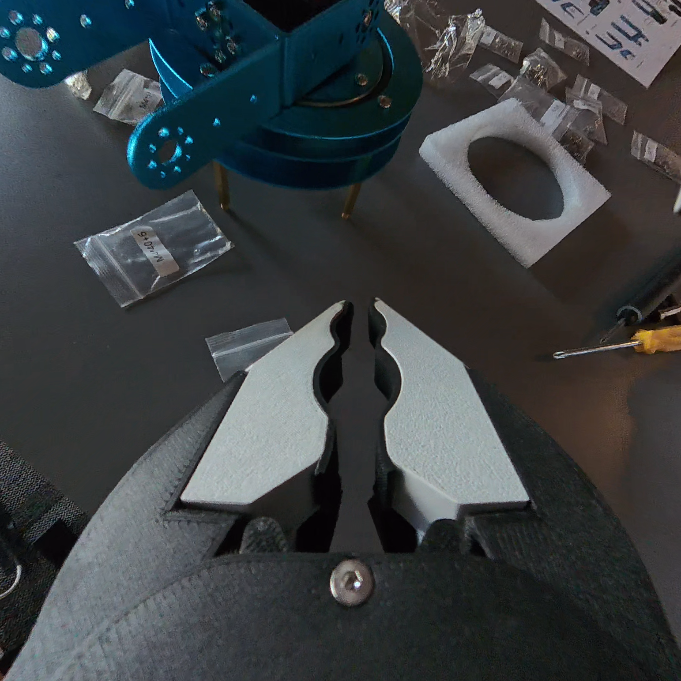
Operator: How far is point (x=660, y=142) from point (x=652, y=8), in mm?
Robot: I'd say 272 millimetres.
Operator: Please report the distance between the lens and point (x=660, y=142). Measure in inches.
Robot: 13.4 inches.
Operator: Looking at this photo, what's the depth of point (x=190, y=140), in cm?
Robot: Close to 11.3 centimetres.
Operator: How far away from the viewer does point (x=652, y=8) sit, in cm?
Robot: It's roughly 43.6 centimetres from the lens.
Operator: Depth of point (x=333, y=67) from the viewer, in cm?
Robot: It's roughly 14.7 centimetres from the lens.
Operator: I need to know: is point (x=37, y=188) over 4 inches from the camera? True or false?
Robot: True.
